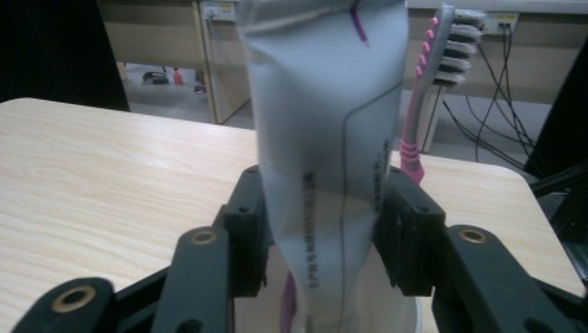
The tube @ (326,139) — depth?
45mm
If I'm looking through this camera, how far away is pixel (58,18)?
1156mm
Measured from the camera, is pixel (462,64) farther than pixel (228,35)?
no
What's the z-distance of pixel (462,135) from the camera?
1692mm
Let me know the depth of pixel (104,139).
410mm
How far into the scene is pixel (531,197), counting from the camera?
306mm
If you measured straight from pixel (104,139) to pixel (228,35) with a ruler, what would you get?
1253mm
